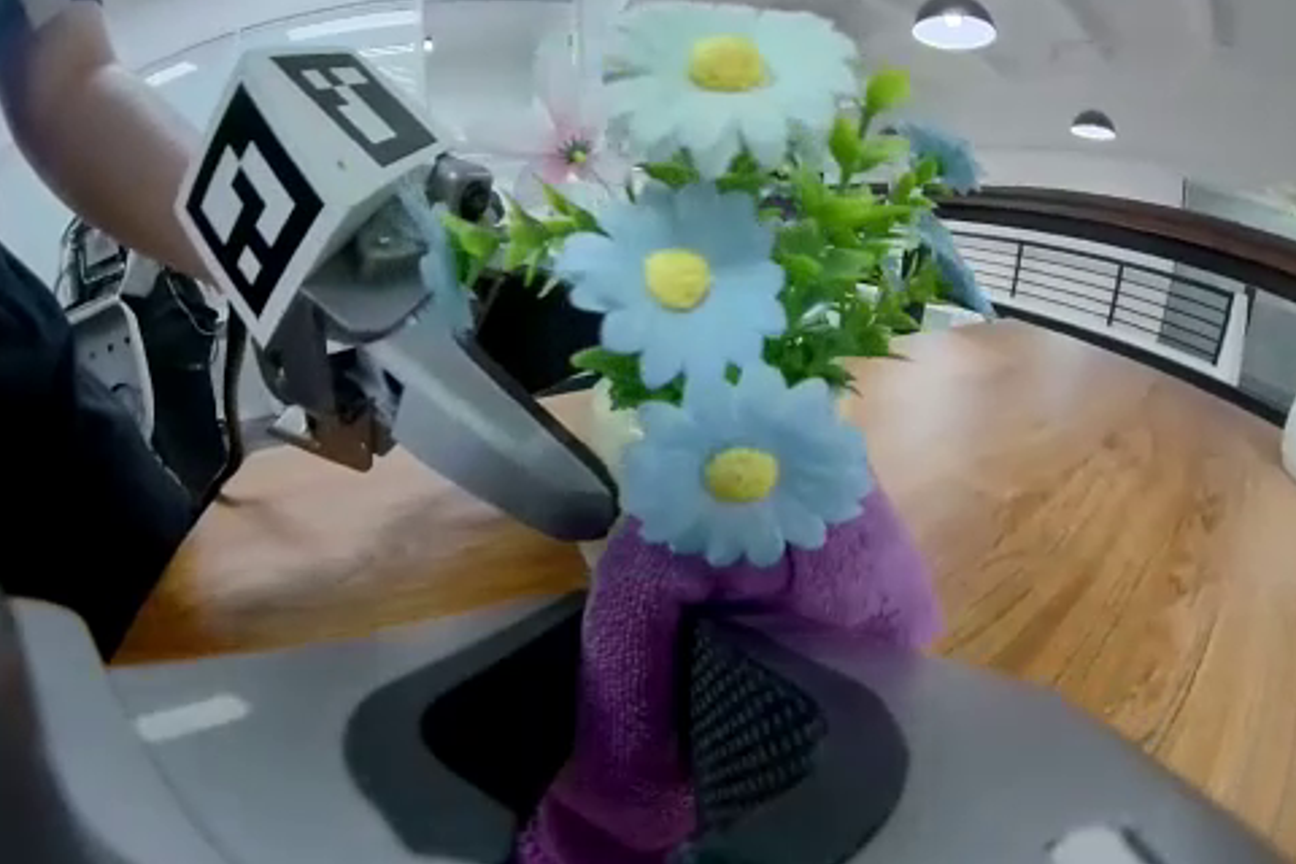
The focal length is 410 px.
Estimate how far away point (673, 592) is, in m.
0.087
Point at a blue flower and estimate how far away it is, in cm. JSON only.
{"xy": [741, 471], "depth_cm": 9.3}
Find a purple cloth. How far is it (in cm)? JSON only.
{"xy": [662, 722], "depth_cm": 8.3}
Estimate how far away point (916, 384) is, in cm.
32.3
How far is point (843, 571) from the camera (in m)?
0.091
